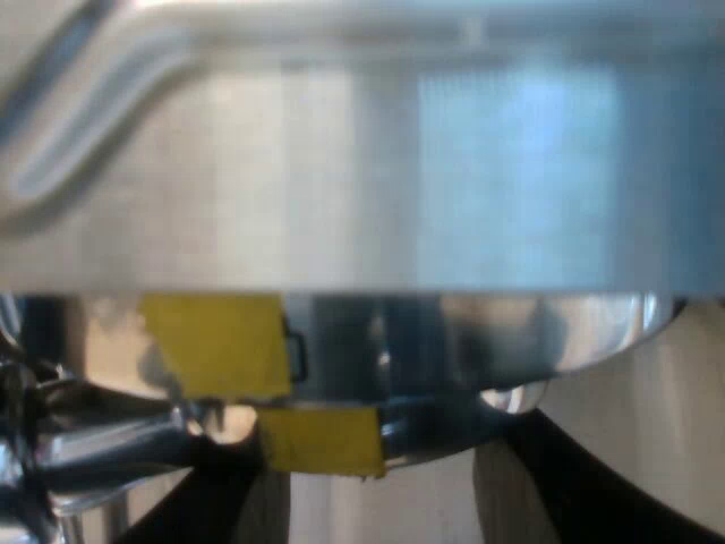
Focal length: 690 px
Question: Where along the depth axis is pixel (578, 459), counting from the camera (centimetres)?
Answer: roughly 8.2 cm

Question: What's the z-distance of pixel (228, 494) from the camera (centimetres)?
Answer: roughly 7.9 cm

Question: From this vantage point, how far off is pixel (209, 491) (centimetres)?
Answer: roughly 8.0 cm

